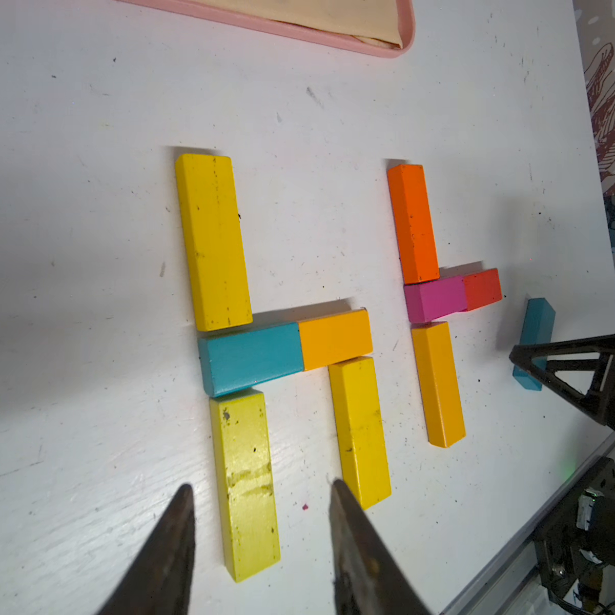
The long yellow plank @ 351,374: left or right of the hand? right
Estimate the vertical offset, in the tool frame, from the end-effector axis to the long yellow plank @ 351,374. 5.7 cm down
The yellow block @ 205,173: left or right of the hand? left
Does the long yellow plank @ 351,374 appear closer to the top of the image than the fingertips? yes
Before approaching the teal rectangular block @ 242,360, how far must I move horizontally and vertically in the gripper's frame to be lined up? 0.9 cm to the left, 2.5 cm down
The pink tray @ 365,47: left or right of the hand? right
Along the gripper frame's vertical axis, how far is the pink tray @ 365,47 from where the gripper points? 13.2 cm up
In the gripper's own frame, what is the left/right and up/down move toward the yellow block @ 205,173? 2.9 cm to the left, 6.1 cm up
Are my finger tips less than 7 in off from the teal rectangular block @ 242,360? yes
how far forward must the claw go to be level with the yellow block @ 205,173 13.6 cm
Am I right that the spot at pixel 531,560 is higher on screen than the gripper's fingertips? no
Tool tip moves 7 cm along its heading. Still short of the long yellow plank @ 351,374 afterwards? yes
